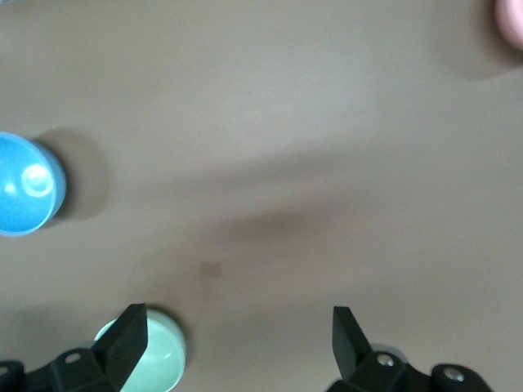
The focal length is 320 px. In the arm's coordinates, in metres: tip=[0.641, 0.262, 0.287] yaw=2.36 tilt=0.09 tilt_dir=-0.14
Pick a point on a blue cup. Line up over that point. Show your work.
Blue cup: at (33, 185)
Going straight down, the gripper lands at: (269, 204)
Gap right in the picture ≈ -0.338 m
Gap up in the picture ≈ 0.031 m
Picture right, in the arm's axes = (cos(yaw), sin(yaw)) = (cos(2.36), sin(2.36)) = (-0.710, 0.704)
Picture up, in the arm's axes = (-sin(yaw), cos(yaw)) = (-0.704, -0.710)
Move = gap right * picture right + gap up * picture up = -0.338 * (-0.710, 0.704) + 0.031 * (-0.704, -0.710) = (0.218, -0.260) m
Goal = tip + move = (0.641, 0.262) + (0.218, -0.260) = (0.859, 0.002) m
Length of the move = sqrt(0.218^2 + (-0.260)^2) = 0.339 m
Lined up to begin with (within 0.02 m)? 0.339 >= 0.02, so no
